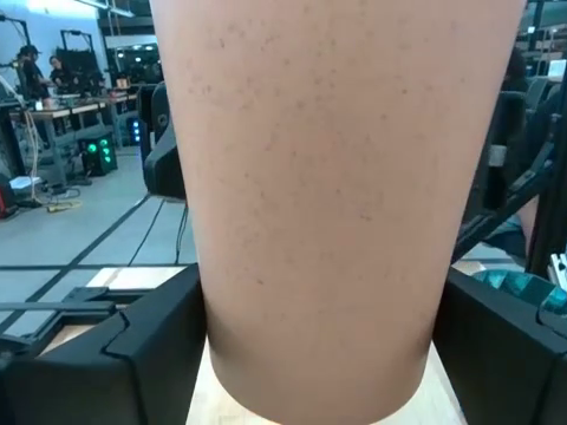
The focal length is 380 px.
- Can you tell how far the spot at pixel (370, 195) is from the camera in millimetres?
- 60 millimetres
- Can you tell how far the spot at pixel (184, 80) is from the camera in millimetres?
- 62 millimetres
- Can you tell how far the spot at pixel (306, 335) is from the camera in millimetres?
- 73 millimetres
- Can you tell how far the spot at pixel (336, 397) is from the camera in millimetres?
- 80 millimetres
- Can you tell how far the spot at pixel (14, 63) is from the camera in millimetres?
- 3936 millimetres
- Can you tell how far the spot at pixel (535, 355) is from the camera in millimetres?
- 66 millimetres
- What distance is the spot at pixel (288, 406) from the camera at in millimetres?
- 83 millimetres
